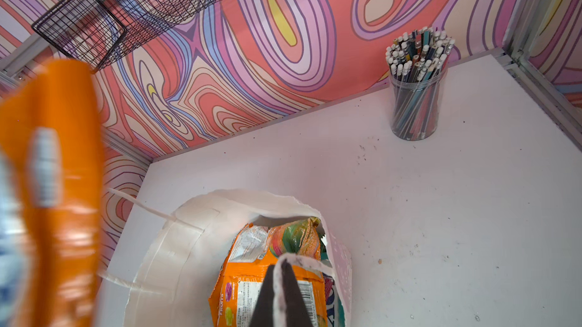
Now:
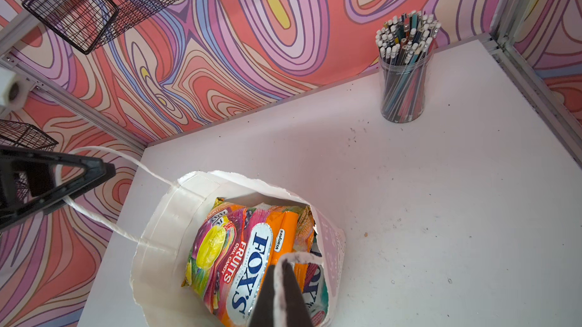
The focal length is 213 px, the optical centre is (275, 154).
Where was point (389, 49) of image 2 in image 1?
[400, 66]
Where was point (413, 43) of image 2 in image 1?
[426, 60]
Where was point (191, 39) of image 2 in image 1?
[198, 57]
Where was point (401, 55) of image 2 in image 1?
[413, 72]
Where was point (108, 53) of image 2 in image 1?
[116, 71]
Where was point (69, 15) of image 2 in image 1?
[78, 36]
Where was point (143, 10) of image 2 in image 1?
[150, 30]
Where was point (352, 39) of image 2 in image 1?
[360, 55]
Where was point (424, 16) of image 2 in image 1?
[436, 33]
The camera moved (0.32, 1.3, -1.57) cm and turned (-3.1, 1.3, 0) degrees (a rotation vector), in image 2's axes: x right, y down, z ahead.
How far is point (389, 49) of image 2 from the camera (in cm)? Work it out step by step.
Same point in image 1: (400, 66)
Lens distortion: small, but non-square pixels can throw off triangulation
Estimated depth: about 34.1 cm
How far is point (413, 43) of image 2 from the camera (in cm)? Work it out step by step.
Same point in image 1: (426, 60)
Lens distortion: small, but non-square pixels can throw off triangulation
Estimated depth: about 33.2 cm
